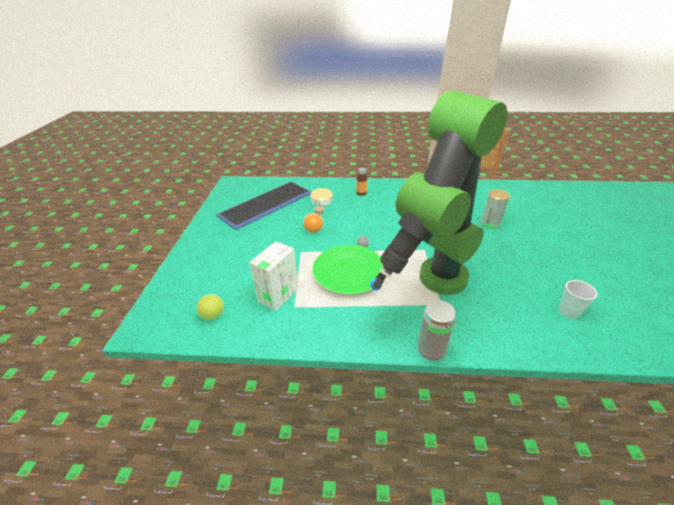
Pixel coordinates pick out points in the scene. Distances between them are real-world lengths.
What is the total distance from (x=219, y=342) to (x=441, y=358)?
535 mm

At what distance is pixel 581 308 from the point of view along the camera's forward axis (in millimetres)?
888

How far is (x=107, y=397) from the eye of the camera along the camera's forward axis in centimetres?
176.5

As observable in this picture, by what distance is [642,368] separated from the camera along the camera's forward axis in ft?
2.642

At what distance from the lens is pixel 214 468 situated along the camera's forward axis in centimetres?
150.6

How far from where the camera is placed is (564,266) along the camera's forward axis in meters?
1.078

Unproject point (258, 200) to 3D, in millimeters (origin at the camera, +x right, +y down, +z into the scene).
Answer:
(-306, -201, 1382)

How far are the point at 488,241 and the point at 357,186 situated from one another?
1.730 feet

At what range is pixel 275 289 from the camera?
0.923m

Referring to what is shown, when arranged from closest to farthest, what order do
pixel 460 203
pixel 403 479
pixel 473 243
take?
pixel 460 203 < pixel 473 243 < pixel 403 479

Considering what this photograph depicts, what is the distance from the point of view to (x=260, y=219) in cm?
131.1

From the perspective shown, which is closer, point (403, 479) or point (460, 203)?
point (460, 203)

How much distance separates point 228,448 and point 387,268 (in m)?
1.301

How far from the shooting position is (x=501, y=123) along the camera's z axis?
2.317 feet

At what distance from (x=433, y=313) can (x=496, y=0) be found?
7.489ft

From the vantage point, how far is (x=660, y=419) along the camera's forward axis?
1629mm

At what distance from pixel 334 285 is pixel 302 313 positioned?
0.126 m

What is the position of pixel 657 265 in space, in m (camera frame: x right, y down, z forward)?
(0.965, 0.039, 1.072)

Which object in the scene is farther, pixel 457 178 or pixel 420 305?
pixel 420 305

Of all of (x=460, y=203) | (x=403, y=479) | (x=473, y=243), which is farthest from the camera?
(x=403, y=479)

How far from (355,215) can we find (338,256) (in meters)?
0.259

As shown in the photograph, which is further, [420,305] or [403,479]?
[403,479]

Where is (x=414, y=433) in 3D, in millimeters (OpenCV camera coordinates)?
(350, 815, 1600)
